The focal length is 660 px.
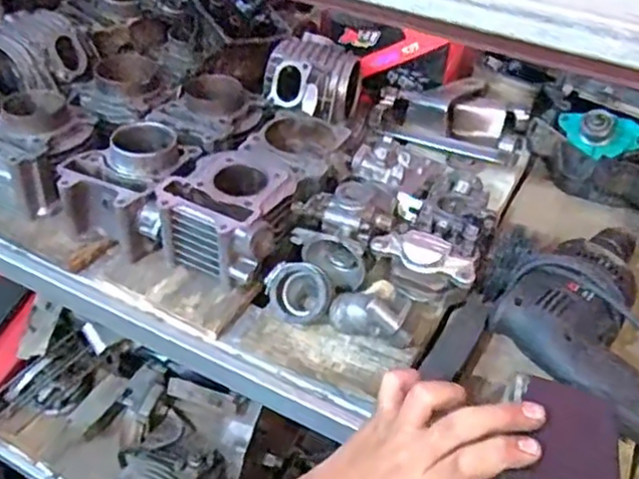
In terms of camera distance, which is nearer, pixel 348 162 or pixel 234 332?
pixel 234 332

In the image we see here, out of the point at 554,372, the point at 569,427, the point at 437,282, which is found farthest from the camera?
the point at 437,282

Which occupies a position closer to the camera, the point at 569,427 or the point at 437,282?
the point at 569,427

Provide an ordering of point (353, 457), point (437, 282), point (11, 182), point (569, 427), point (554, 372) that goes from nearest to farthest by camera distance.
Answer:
point (569, 427) < point (353, 457) < point (554, 372) < point (437, 282) < point (11, 182)

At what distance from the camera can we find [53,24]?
0.784 meters

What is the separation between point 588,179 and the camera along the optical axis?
2.451ft

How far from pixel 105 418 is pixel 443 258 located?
2.591 feet

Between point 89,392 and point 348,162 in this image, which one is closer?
point 348,162

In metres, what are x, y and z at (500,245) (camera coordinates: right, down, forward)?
(0.176, 0.006, 0.635)

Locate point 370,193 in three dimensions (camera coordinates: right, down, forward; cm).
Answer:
(4.9, -4.5, 63.6)

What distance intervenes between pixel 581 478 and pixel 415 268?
246 millimetres

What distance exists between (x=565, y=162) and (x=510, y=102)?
0.365 feet

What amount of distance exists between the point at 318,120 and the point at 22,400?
747 millimetres

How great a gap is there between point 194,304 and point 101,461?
636 millimetres

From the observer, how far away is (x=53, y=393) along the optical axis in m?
1.158

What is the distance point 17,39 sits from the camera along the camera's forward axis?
0.761 metres

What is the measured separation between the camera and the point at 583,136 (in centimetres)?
76.7

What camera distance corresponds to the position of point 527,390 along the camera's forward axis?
42.6cm

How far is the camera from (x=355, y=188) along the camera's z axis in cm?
63.7

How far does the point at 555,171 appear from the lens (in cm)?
77.6

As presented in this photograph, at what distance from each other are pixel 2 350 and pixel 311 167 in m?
0.768

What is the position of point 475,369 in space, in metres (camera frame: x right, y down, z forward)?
(0.136, 0.113, 0.577)

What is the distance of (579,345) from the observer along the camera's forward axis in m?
0.515
